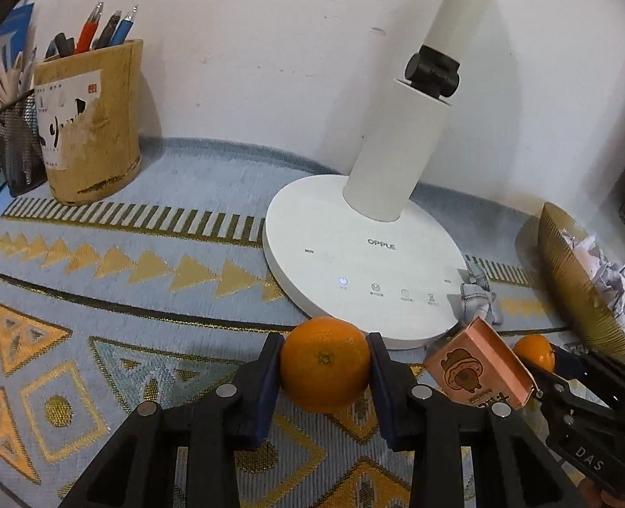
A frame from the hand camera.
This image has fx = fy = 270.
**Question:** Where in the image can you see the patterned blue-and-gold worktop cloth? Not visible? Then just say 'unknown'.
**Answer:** (105, 294)

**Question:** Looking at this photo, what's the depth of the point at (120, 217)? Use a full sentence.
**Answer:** The distance between the lens and the point at (120, 217) is 8.4 inches.

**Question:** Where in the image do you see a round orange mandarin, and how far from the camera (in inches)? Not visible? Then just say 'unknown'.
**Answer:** (325, 364), 4.0 inches

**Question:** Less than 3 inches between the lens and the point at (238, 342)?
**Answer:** no

